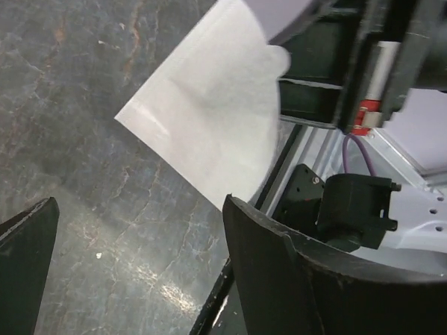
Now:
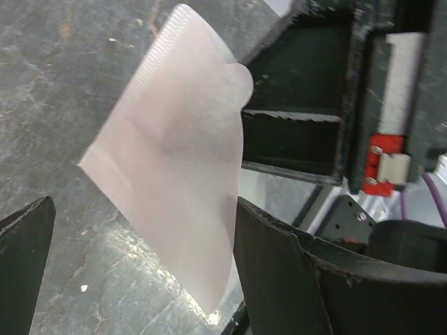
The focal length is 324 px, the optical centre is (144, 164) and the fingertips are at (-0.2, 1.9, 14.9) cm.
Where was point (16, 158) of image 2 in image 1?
[29, 148]
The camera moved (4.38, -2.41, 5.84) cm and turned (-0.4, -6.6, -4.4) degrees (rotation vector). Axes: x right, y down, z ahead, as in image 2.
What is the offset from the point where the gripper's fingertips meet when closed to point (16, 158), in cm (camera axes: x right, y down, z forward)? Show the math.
In image 1: (29, 148)
Lens distortion: small
With the camera's turn undone = (29, 148) rotated by (0.4, 6.6, 4.4) degrees = (71, 139)
Shift in x = 71 − 16 = 55 px
Pixels from centre = 71 − 144 = -73 px
Depth = (focal length × move right − pixels from centre × move ahead) / shift = (324 × 4.38 − (-73) × 5.84) / 55 = (1419.12 − (-426.32)) / 55 = 1845.44 / 55 = 33.6 cm
Right of the camera = (x − centre x) × depth / focal length = (16 − 144) × 33.6 / 324 = -13.3 cm
Down from the camera = (y − centre y) × depth / focal length = (158 − 164) × 33.6 / 324 = -0.6 cm
From the fingertips = (right, down, depth) − fingertips = (-13.3, -0.6, 33.6) − (-0.2, 1.9, 14.9) = (-13.1, -2.5, 18.7) cm
Between the fingers? no
